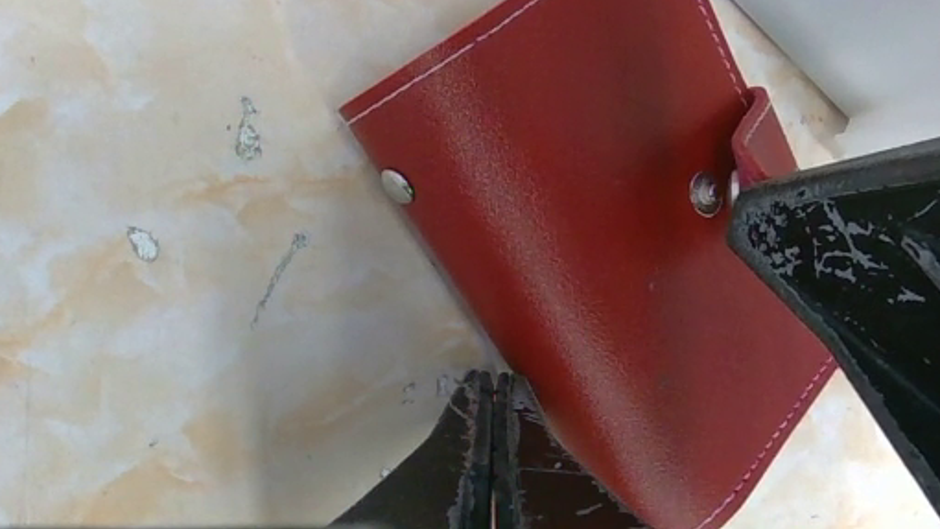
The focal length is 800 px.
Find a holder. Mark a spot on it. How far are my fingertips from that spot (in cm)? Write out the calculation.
Where the fingertips would meet: at (494, 393), depth ≈ 14.9 cm
Holder: at (587, 199), depth ≈ 14.5 cm
Forward = object depth - fingertip depth = 14.5 - 14.9 = -0.4 cm
Right of the fingertips ≈ 1.7 cm
Down from the fingertips ≈ -3.6 cm
Total distance = sqrt(forward^2 + right^2 + down^2) = sqrt((-0.4)^2 + 1.7^2 + (-3.6)^2) = 4.0 cm
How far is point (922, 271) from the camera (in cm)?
10.6
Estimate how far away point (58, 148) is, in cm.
12.2
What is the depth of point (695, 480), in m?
0.156
